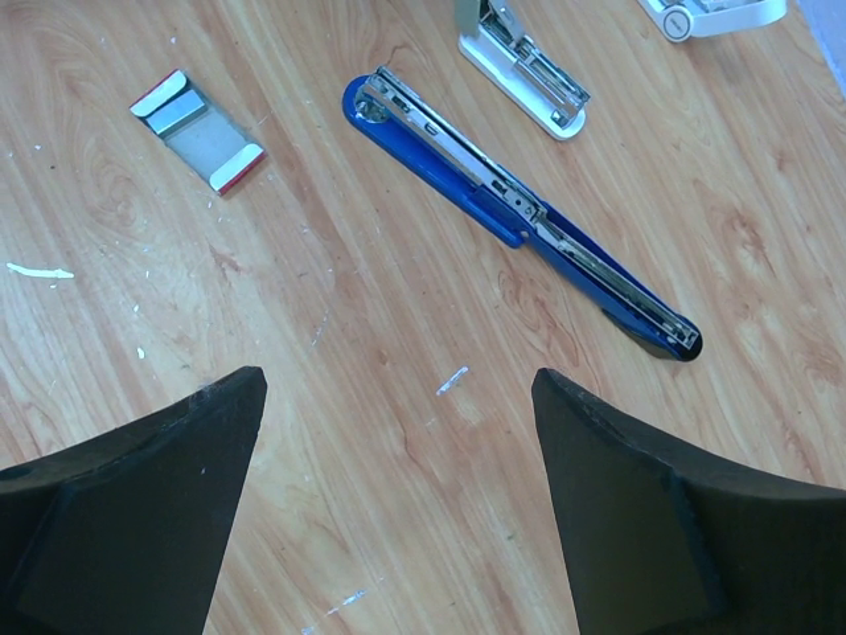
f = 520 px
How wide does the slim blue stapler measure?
About 1.4 in, judging by the image.
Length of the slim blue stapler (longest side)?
I'd say 11.3 in.
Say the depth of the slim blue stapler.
About 12.7 in from the camera.
